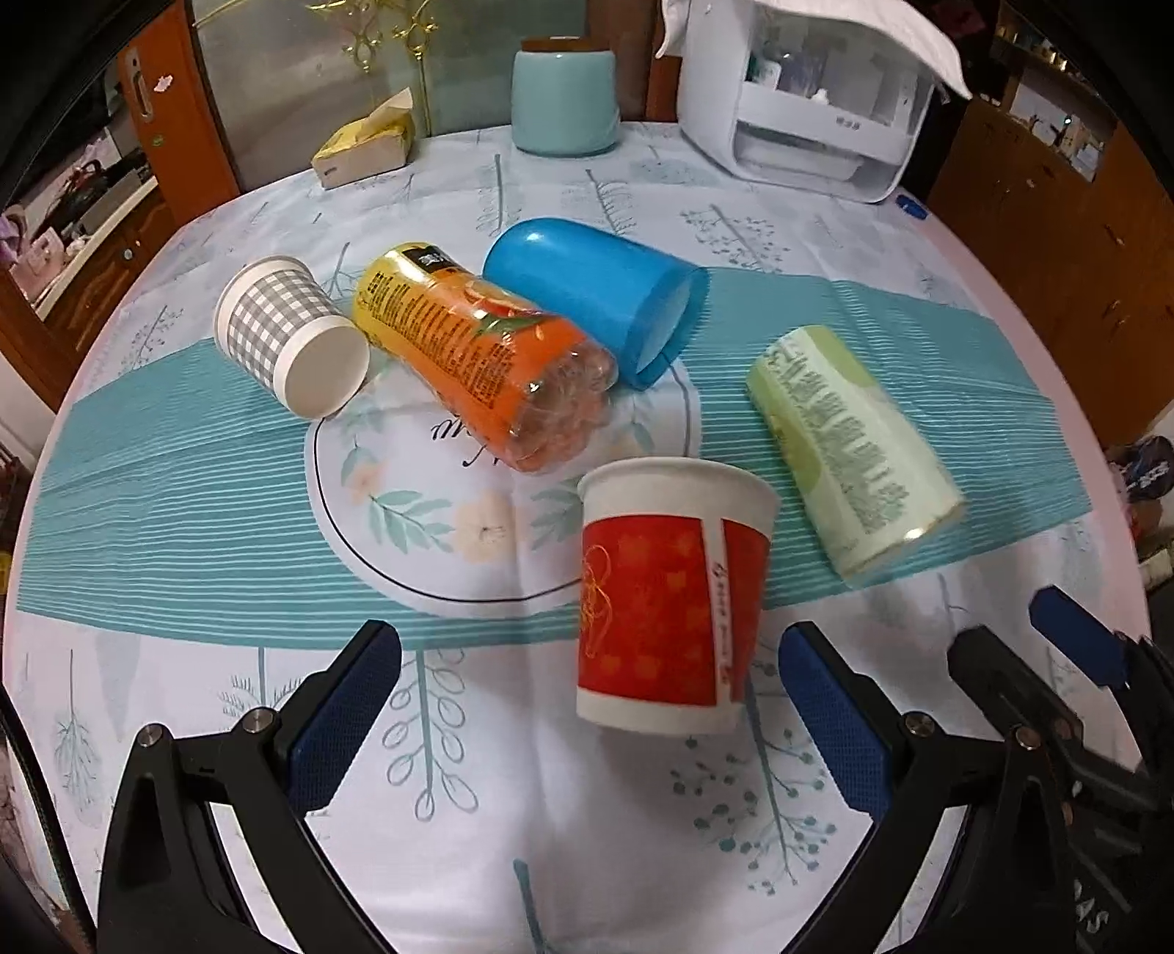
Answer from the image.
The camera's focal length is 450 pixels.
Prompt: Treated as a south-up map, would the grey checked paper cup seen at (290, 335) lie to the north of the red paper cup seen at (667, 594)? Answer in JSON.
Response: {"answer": "no"}

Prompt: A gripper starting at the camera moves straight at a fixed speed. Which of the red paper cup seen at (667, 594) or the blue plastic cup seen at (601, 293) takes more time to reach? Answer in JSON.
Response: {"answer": "the blue plastic cup"}

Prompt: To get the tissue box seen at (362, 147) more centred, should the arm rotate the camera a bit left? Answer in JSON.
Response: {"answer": "yes"}

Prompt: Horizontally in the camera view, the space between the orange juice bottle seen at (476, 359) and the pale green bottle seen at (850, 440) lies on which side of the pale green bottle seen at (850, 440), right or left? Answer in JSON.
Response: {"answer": "left"}

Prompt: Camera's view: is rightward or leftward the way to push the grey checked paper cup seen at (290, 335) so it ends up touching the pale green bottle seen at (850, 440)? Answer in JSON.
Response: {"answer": "rightward"}

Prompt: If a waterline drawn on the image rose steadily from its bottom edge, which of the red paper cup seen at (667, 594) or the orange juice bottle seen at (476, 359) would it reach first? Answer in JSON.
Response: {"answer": "the red paper cup"}

